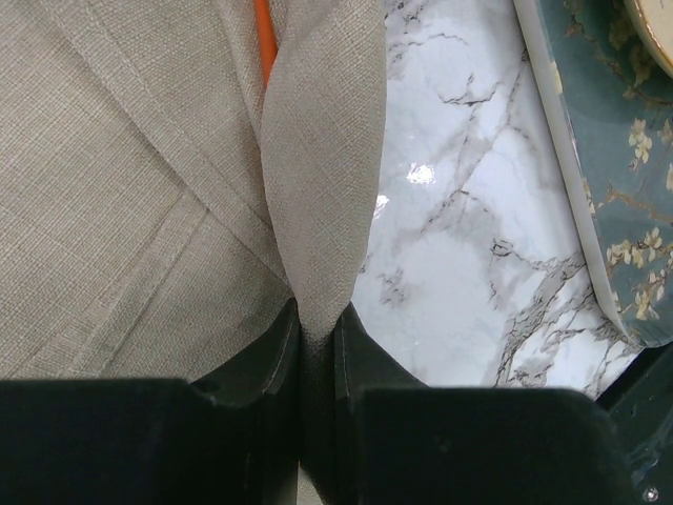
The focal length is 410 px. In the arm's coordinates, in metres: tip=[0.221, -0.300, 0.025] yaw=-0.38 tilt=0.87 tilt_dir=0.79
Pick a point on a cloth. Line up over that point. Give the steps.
Cloth: pixel (179, 199)
Going straight down, the gripper lands at: (310, 303)
Gap right in the picture ≈ -0.046 m
Gap up in the picture ≈ 0.039 m
Picture right, in the arm's axes = (cos(yaw), sin(yaw)) = (cos(-0.38), sin(-0.38)) = (0.929, -0.371)
Picture up, in the arm's axes = (-sin(yaw), cos(yaw)) = (0.371, 0.929)
Move = gap right * picture right + gap up * picture up = -0.046 * (0.929, -0.371) + 0.039 * (0.371, 0.929) = (-0.028, 0.053) m
Goal = tip + move = (0.221, -0.300) + (-0.028, 0.053) = (0.193, -0.247) m
Distance to move = sqrt((-0.028)^2 + 0.053^2) = 0.060 m
Lined up to begin with (within 0.02 m)? 0.060 >= 0.02, so no
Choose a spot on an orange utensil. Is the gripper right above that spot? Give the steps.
Orange utensil: pixel (265, 39)
Going straight down, the gripper lands at: (310, 303)
Gap right in the picture ≈ -0.018 m
Gap up in the picture ≈ 0.091 m
Picture right, in the arm's axes = (cos(yaw), sin(yaw)) = (cos(-0.38), sin(-0.38)) = (0.929, -0.371)
Picture up, in the arm's axes = (-sin(yaw), cos(yaw)) = (0.371, 0.929)
Move = gap right * picture right + gap up * picture up = -0.018 * (0.929, -0.371) + 0.091 * (0.371, 0.929) = (0.017, 0.091) m
Goal = tip + move = (0.221, -0.300) + (0.017, 0.091) = (0.238, -0.209) m
Distance to move = sqrt(0.017^2 + 0.091^2) = 0.093 m
Lined up (within 0.02 m)? 0.093 >= 0.02, so no
